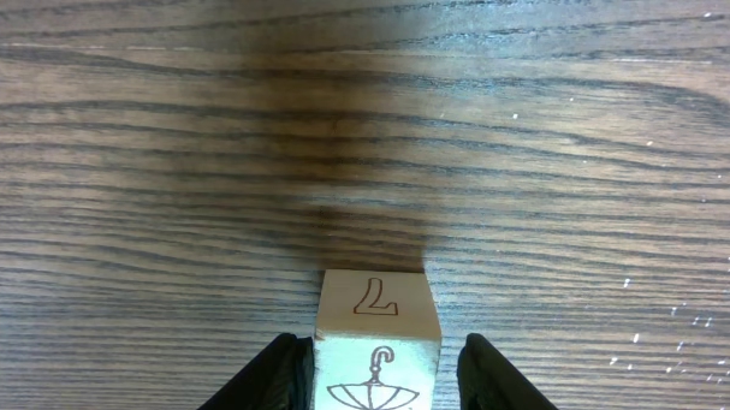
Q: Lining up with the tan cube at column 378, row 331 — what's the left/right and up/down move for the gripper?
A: Right 0.003 m; up 0.008 m
